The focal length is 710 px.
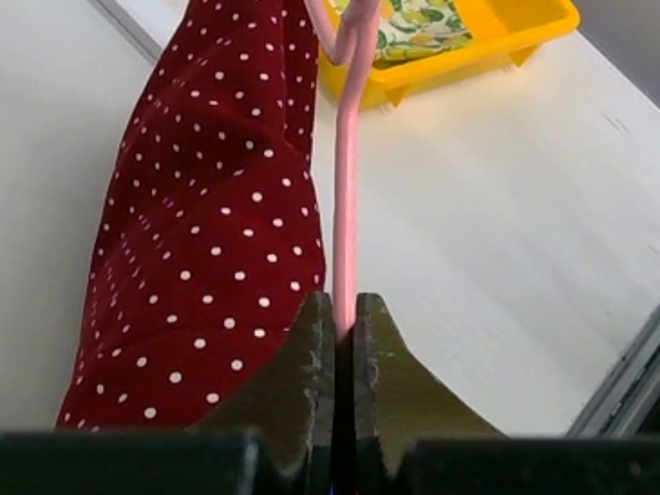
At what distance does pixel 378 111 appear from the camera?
57.4 cm

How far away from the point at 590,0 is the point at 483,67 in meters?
0.214

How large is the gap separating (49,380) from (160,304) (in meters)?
0.200

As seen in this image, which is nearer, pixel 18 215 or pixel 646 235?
pixel 18 215

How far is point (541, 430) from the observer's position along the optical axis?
0.489 metres

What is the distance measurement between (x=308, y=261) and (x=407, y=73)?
1.000ft

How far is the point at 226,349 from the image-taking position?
0.774 feet

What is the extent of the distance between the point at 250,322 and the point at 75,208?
26.2 centimetres

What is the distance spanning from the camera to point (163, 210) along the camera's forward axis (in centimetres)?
27.9

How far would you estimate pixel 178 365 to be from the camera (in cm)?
23.3

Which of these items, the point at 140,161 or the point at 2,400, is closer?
the point at 140,161

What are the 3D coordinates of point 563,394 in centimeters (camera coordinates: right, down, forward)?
(16.9, 10.6, 50.8)

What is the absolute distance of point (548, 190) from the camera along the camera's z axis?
23.32 inches

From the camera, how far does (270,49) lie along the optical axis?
29.4 cm

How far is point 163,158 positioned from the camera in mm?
288

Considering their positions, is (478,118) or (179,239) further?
(478,118)

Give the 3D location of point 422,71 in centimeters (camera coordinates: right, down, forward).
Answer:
(7.0, -13.6, 53.3)
